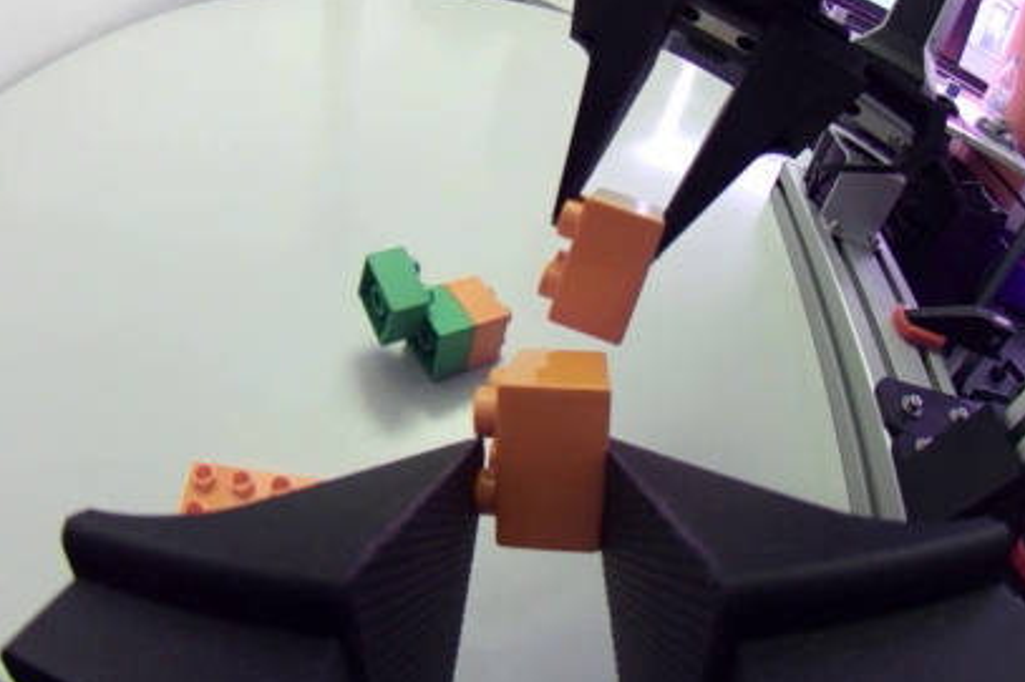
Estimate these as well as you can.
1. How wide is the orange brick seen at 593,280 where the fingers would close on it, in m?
About 0.019 m.
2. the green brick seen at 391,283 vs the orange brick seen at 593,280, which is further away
The green brick.
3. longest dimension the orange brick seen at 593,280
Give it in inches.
About 1.3 in.
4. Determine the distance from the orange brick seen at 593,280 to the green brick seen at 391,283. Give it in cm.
About 14.2 cm.
